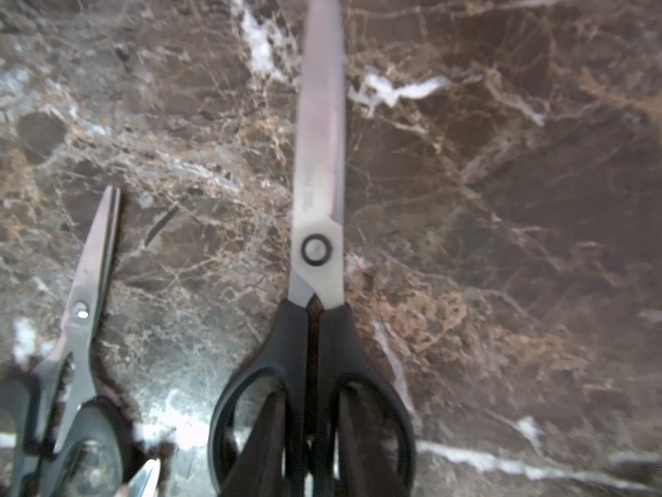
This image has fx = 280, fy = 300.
**Question:** Let me know the depth of point (x=190, y=382). [m] A rough figure will do.
**Answer:** 0.09 m

**Question:** Check: point (x=498, y=309) nearer than 0.07 m to camera? (yes/no)
**Answer:** No

**Question:** In this picture, how far from the camera is point (x=200, y=433)? [m] A rough figure will do.
**Answer:** 0.09 m

**Question:** What's the camera's distance to point (x=353, y=120)? [m] A rough figure will do.
**Answer:** 0.09 m

**Question:** what's the real distance point (x=190, y=382) to point (x=480, y=28)
[m] A rough figure will do.
**Answer:** 0.15 m

**Question:** Length of the straight line joining point (x=498, y=309) and point (x=166, y=342)? [m] A rough figure will do.
**Answer:** 0.12 m

**Question:** what depth is point (x=480, y=28) at
[m] A rough figure will do.
**Answer:** 0.10 m

**Question:** How far are point (x=401, y=293) and point (x=200, y=433) from each other? [m] A rough figure will do.
**Answer:** 0.08 m

